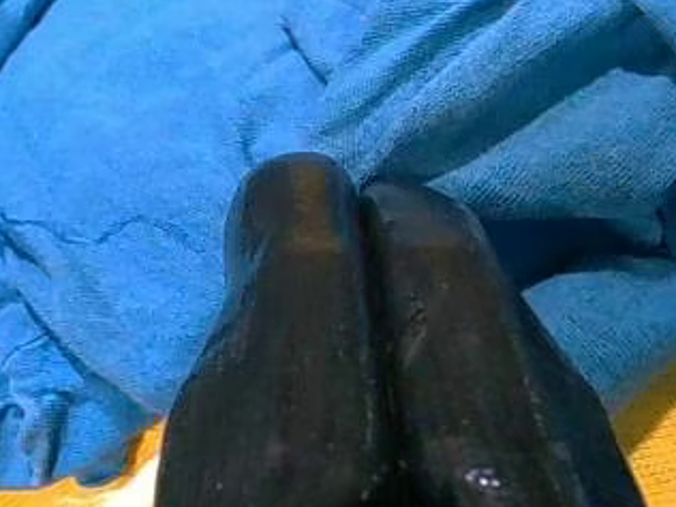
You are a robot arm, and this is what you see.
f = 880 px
Quick one: pixel <180, 110> or pixel <270, 390>, which is farther out from the camera? Pixel <180, 110>.
Between pixel <180, 110> and pixel <95, 302>, how far is it? Round it. About 3 cm.
how far between pixel <270, 390> and pixel <37, 403>
Round it. About 9 cm.
